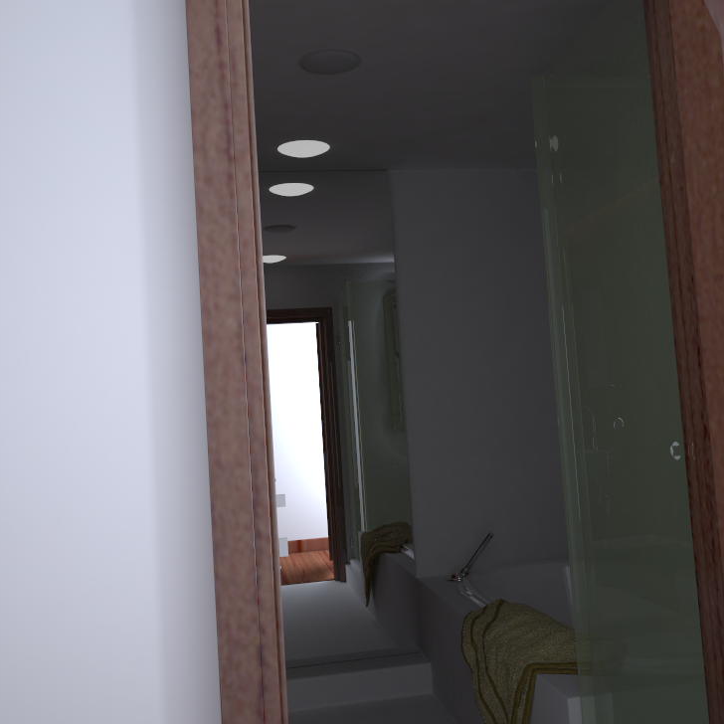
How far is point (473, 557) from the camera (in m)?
3.801
